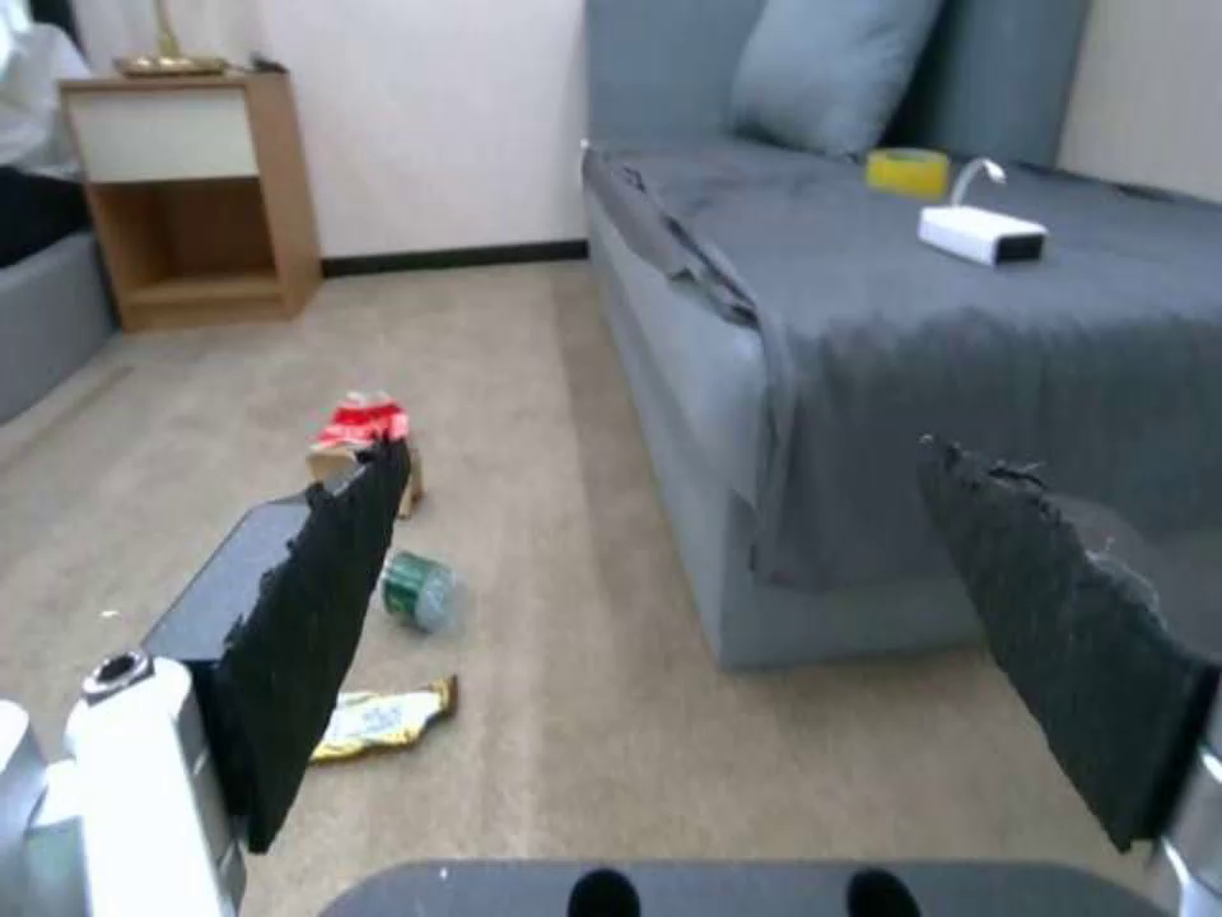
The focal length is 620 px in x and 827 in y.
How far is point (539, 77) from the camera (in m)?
1.793
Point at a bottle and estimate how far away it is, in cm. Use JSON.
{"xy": [419, 590], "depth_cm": 71.9}
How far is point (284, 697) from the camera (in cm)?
7.0
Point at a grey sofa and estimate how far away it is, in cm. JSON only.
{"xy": [815, 383], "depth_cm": 50.5}
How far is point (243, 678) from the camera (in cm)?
6.3
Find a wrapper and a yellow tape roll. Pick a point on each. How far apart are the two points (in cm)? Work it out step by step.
Wrapper: pixel (383, 715), depth ≈ 64.1 cm
Yellow tape roll: pixel (906, 171), depth ≈ 93.7 cm
Difference across the image ≈ 86.5 cm
Depth difference = 93.7 - 64.1 = 29.6 cm
Straight-line distance = √(difference across the image² + depth difference²) = √(86.5² + 29.6²) = 91.4 cm
